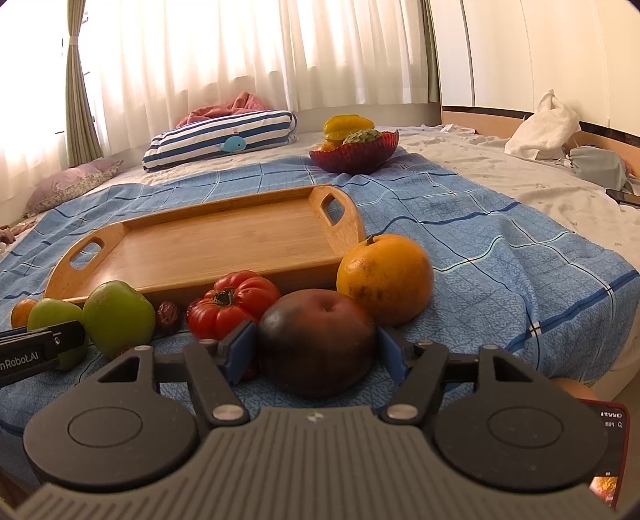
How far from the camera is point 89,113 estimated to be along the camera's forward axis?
130.8 cm

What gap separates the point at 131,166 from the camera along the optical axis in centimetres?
160.1

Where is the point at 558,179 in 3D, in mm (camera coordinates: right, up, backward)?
(507, 158, -459)

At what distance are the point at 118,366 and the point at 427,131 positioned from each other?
1467 mm

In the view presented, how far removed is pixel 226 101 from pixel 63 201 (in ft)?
3.53

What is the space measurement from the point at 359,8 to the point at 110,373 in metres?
2.03

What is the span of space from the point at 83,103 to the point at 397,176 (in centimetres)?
191.4

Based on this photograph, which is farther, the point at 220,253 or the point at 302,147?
the point at 302,147

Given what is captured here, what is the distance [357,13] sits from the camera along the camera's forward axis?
1.36 metres

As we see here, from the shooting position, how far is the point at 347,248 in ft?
0.87

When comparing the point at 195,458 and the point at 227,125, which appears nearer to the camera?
the point at 195,458

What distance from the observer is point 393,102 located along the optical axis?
5.386ft

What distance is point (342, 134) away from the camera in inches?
25.70

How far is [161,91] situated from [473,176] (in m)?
1.77

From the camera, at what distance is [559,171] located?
0.52 meters

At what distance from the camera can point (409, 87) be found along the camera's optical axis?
1.59 m

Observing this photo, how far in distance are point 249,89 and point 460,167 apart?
1447 mm

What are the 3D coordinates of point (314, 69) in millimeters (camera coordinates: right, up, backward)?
(-14, 1102, -1536)

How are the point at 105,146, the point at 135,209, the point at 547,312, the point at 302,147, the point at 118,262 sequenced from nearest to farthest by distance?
the point at 547,312
the point at 118,262
the point at 135,209
the point at 302,147
the point at 105,146

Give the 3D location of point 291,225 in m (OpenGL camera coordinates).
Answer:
(-0.030, 0.036, -0.357)

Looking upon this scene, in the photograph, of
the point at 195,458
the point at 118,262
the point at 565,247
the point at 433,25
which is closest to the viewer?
the point at 195,458

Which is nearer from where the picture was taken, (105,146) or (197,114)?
(197,114)

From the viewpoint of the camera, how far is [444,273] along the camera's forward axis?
229 mm
